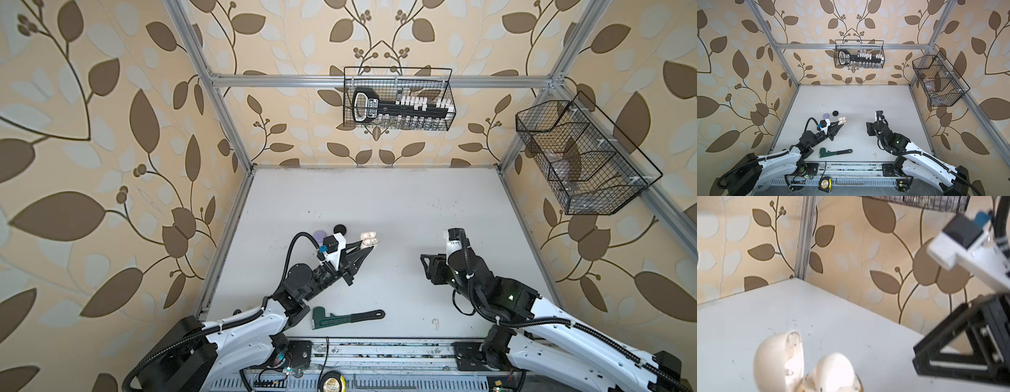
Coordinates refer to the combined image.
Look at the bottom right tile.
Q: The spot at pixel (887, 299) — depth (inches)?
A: The spot at pixel (887, 299) sits about 32.3 in away.
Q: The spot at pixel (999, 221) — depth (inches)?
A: The spot at pixel (999, 221) sits about 9.8 in away.
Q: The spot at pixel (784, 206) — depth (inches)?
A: The spot at pixel (784, 206) sits about 30.8 in away.
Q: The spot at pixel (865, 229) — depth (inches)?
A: The spot at pixel (865, 229) sits about 31.7 in away.
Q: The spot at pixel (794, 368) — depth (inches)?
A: The spot at pixel (794, 368) sits about 3.7 in away.
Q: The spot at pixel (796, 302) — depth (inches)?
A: The spot at pixel (796, 302) sits about 28.6 in away.
